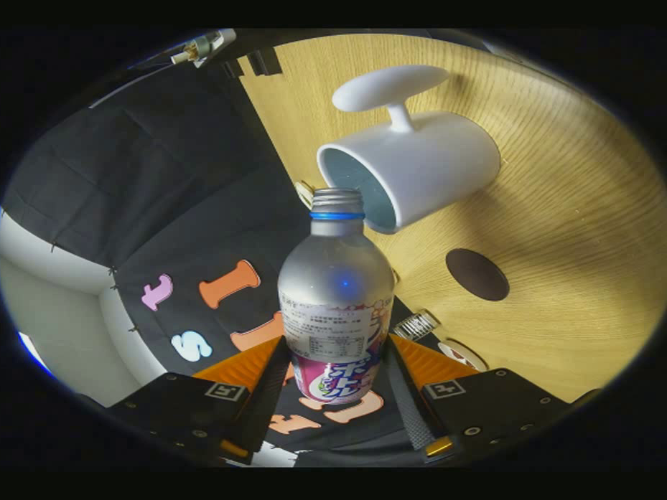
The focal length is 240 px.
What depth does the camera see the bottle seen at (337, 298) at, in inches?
about 4 in
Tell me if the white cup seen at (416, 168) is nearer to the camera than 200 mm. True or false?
true
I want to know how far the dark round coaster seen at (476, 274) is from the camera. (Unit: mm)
about 206 mm
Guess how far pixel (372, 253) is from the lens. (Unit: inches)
about 4 in
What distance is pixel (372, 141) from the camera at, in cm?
about 9 cm
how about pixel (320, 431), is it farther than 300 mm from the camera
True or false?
true
